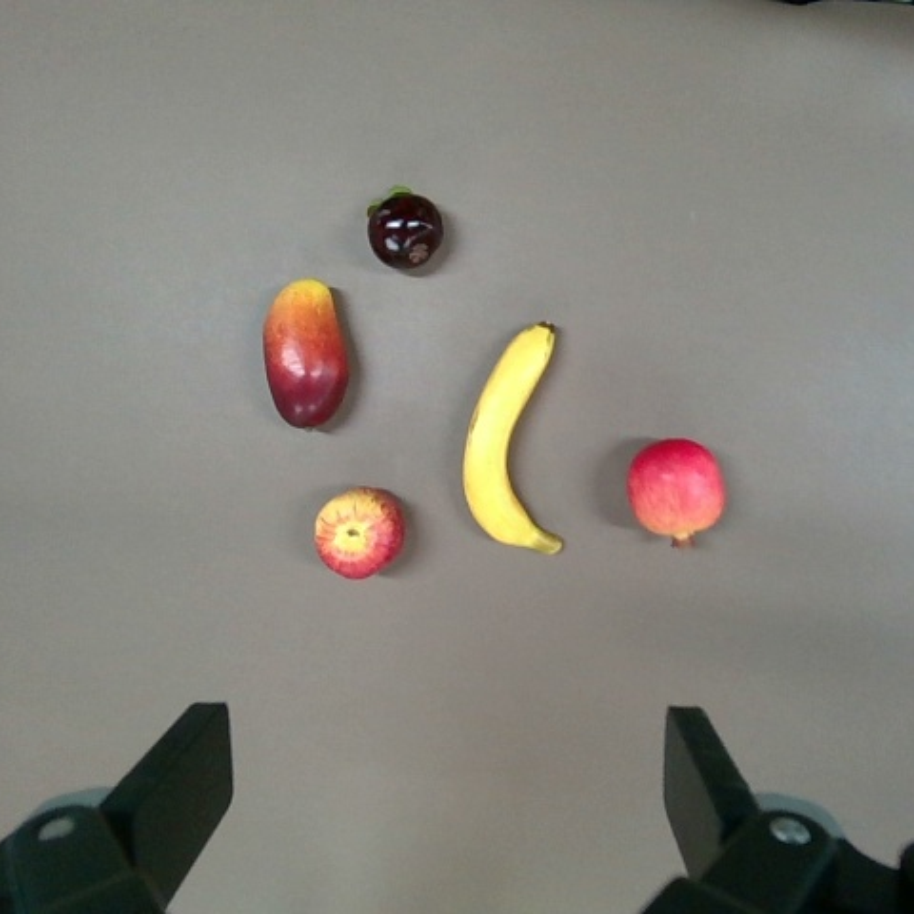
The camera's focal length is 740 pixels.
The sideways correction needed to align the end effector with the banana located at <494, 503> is 0.4 inches to the right.
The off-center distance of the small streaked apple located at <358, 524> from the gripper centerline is 3.8 inches to the left.
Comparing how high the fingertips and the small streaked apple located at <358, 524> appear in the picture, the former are lower.
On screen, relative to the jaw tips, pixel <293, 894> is lower.
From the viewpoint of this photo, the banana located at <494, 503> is 23.7 inches away.
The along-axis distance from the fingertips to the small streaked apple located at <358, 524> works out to 16.6 inches.
